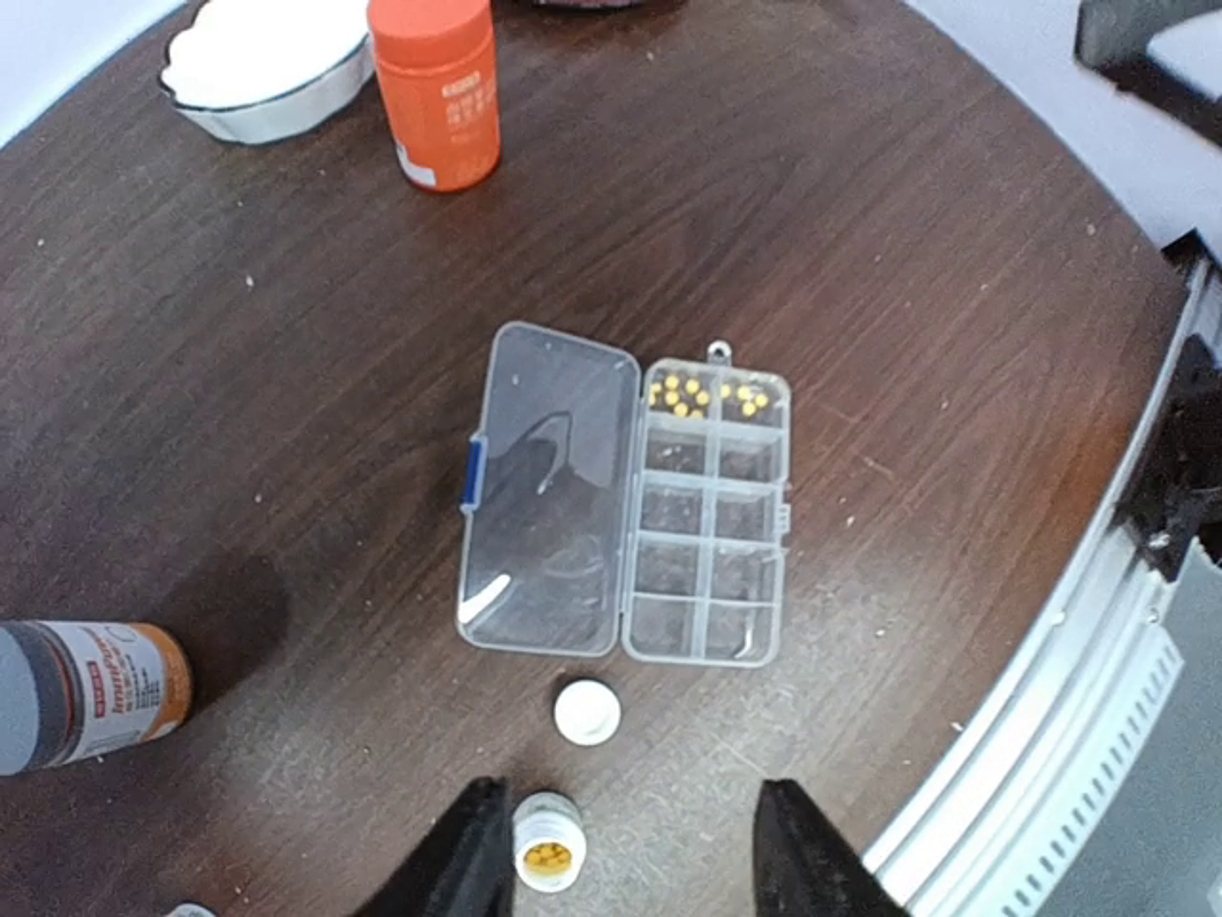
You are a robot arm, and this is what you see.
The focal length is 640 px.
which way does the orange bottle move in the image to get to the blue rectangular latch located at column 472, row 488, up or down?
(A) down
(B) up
A
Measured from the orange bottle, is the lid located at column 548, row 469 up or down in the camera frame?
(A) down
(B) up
A
